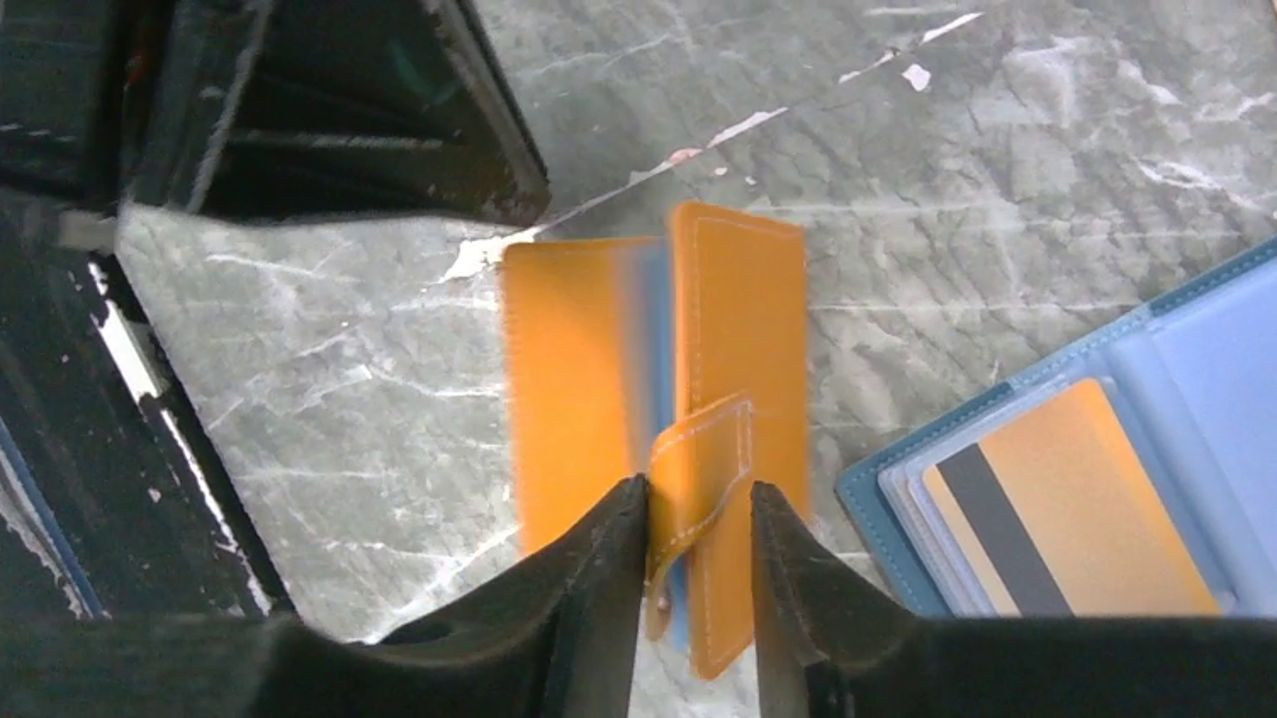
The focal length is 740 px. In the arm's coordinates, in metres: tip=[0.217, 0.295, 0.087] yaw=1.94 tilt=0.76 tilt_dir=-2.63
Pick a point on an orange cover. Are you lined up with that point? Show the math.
Orange cover: at (734, 440)
Going straight down, the gripper lands at: (696, 496)
Gap right in the picture ≈ 0.005 m
Gap up in the picture ≈ 0.009 m
Picture right, in the arm's axes = (cos(yaw), sin(yaw)) = (cos(1.94), sin(1.94)) = (-0.361, 0.933)
Picture up, in the arm's axes = (-sin(yaw), cos(yaw)) = (-0.933, -0.361)
Move = gap right × picture right + gap up × picture up = 0.005 × (-0.361, 0.933) + 0.009 × (-0.933, -0.361) = (-0.010, 0.001) m
New position = tip + move = (0.217, 0.295) + (-0.010, 0.001) = (0.207, 0.296) m
Distance to move = √((-0.010)² + 0.001²) = 0.010 m
Lined up (within 0.02 m)? 0.010 < 0.02, so yes
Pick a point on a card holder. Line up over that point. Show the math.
Card holder: at (1264, 372)
Going straight down, the gripper lands at: (696, 496)
Gap right in the picture ≈ 0.139 m
Gap up in the picture ≈ 0.021 m
Picture right, in the arm's axes = (cos(yaw), sin(yaw)) = (cos(1.94), sin(1.94)) = (-0.361, 0.933)
Picture up, in the arm's axes = (-sin(yaw), cos(yaw)) = (-0.933, -0.361)
Move = gap right × picture right + gap up × picture up = 0.139 × (-0.361, 0.933) + 0.021 × (-0.933, -0.361) = (-0.070, 0.122) m
New position = tip + move = (0.217, 0.295) + (-0.070, 0.122) = (0.147, 0.417) m
Distance to move = √((-0.070)² + 0.122²) = 0.141 m
Lined up to begin with (within 0.02 m)? 0.141 ≥ 0.02, so no
